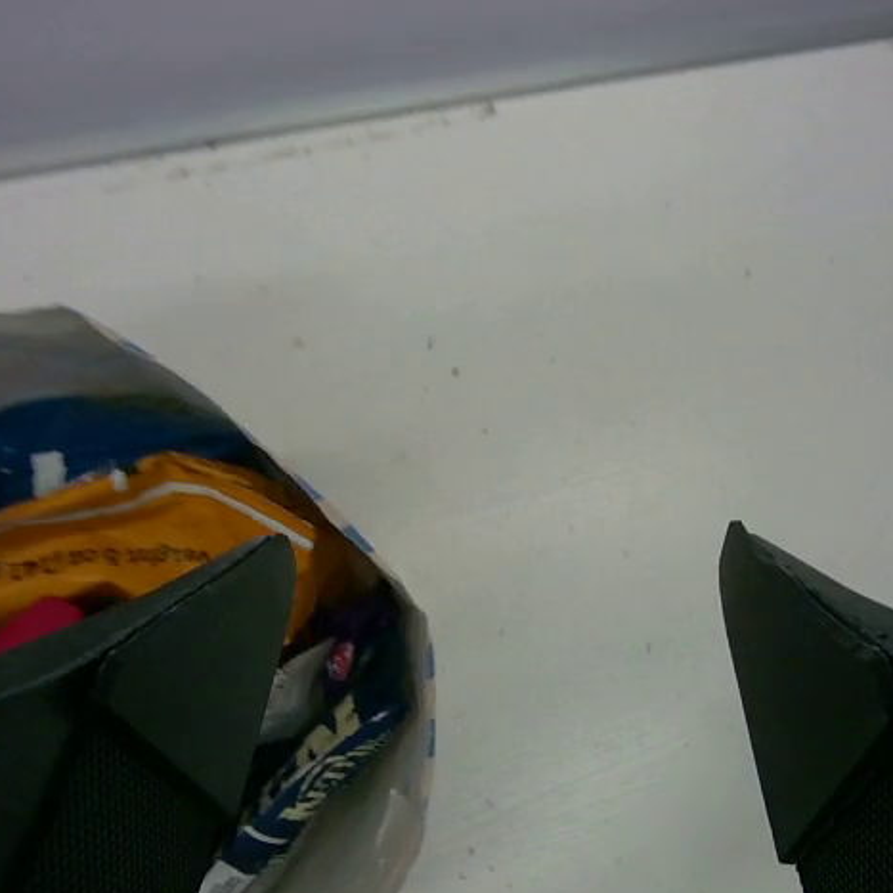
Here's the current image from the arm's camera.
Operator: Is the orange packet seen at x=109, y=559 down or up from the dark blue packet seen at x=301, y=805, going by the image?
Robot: up
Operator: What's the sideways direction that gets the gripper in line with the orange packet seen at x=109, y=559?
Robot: left
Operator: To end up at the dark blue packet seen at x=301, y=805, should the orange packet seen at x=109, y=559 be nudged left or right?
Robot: right
